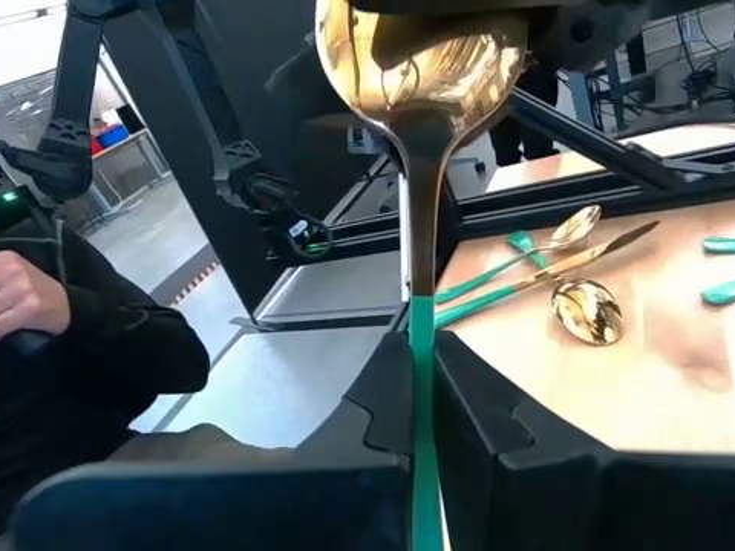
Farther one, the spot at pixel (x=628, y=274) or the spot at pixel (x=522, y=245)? spot at pixel (x=522, y=245)
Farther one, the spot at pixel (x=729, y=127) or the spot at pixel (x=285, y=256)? spot at pixel (x=285, y=256)
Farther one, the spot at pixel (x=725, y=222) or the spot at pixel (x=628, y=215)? spot at pixel (x=628, y=215)
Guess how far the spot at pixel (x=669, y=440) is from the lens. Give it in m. 0.269
